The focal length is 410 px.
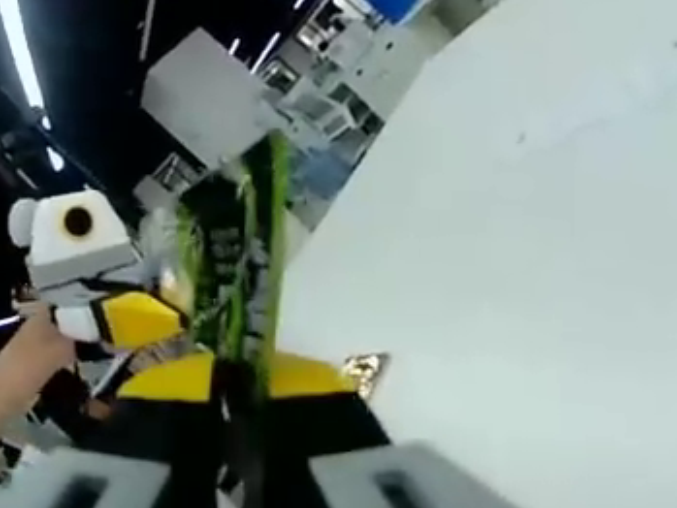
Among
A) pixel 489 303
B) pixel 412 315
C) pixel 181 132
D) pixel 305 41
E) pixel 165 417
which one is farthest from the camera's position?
pixel 305 41

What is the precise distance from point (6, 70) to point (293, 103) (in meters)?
2.568

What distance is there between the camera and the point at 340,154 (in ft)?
11.944

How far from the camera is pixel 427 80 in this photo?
884 mm

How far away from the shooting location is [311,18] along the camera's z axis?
15.713 feet

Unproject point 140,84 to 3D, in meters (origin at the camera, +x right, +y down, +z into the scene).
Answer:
(-2.428, -2.086, 4.317)

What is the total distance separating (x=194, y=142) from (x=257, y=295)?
477.2cm

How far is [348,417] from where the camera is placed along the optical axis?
0.089 meters

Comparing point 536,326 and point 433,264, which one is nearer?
point 536,326

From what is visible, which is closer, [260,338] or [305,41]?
[260,338]

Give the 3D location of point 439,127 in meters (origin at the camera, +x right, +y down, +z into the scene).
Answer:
(0.172, -0.198, 0.635)

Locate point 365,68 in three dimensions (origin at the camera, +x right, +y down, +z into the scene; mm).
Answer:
(239, -1319, 2750)

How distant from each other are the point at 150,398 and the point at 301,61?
555.2cm

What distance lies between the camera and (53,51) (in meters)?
2.510

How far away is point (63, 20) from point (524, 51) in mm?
3410

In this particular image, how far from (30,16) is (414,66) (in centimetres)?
284.9

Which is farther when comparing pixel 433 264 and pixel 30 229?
pixel 433 264

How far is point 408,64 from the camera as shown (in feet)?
8.325

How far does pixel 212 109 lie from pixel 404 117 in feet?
13.431

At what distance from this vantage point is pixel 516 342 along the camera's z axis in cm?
25.0

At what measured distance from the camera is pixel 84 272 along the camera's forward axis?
0.239 meters

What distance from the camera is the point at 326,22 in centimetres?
483.3

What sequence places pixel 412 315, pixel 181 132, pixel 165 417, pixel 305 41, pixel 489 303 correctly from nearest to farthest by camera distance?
1. pixel 165 417
2. pixel 489 303
3. pixel 412 315
4. pixel 181 132
5. pixel 305 41
